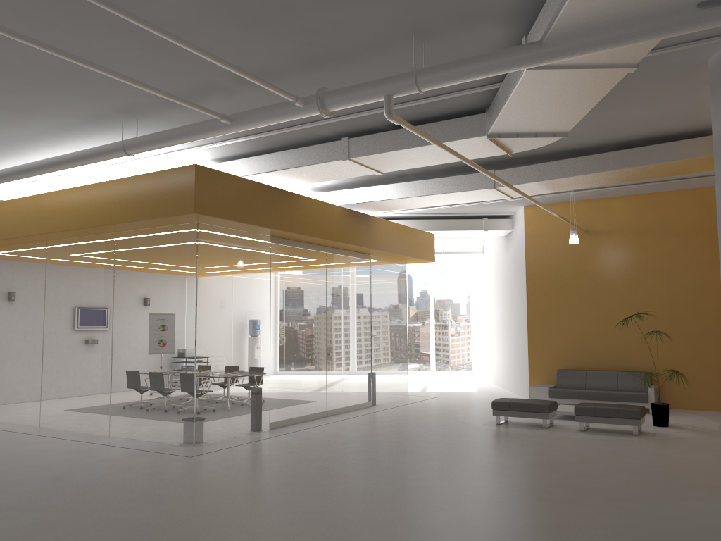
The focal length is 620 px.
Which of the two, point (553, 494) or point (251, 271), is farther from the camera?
point (251, 271)

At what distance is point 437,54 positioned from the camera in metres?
6.42

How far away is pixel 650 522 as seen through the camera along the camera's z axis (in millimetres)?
5462

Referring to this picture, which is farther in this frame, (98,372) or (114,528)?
(98,372)

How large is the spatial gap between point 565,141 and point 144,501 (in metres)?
7.55

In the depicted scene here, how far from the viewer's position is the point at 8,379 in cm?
1154

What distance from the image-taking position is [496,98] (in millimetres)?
7280

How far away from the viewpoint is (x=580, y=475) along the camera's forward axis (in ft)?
23.6

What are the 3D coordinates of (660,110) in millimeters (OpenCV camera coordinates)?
(3902, -2086, 8132)

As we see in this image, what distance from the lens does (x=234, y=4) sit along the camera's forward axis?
5.40 meters

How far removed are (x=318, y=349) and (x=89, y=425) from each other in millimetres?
4131

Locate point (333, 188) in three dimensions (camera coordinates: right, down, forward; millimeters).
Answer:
(-548, -1658, 12622)

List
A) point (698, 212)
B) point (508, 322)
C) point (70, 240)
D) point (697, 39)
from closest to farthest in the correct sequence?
1. point (697, 39)
2. point (70, 240)
3. point (698, 212)
4. point (508, 322)

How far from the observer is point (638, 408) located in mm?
9818

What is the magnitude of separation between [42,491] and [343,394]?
6.60 m

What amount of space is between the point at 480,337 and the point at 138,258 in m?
13.3

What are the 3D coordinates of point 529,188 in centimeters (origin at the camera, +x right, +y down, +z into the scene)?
(286, -139, 1055)

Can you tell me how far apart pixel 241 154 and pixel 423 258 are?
6.07 metres

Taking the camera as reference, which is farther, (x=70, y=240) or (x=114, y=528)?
(x=70, y=240)

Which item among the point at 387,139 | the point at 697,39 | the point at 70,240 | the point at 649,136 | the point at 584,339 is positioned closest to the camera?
the point at 697,39

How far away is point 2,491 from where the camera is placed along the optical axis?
21.8 feet

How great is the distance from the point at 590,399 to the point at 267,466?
7509 mm

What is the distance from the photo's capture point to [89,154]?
27.6ft
